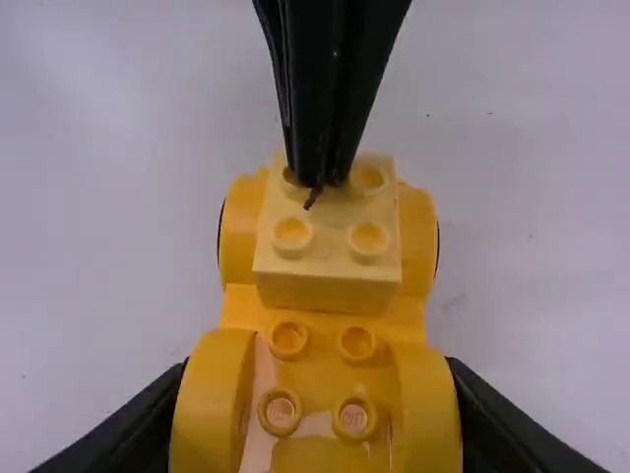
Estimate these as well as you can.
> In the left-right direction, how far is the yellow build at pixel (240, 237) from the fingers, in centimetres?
left 1.9 centimetres
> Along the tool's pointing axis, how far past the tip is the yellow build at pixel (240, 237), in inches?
0.6 inches
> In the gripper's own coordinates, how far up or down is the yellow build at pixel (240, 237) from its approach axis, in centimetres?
up 3.2 centimetres
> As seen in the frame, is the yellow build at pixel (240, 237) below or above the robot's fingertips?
above
